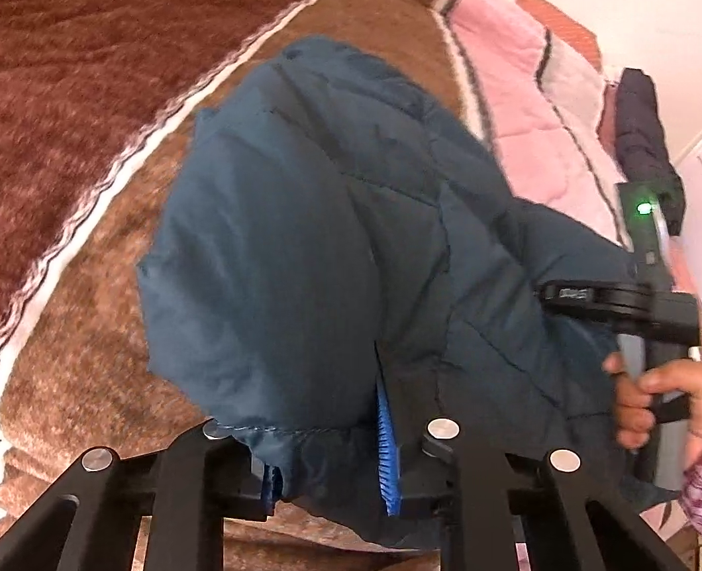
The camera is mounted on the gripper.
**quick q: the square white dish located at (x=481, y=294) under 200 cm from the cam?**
Not in this picture.

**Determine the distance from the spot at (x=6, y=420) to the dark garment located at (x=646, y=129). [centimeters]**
167.1

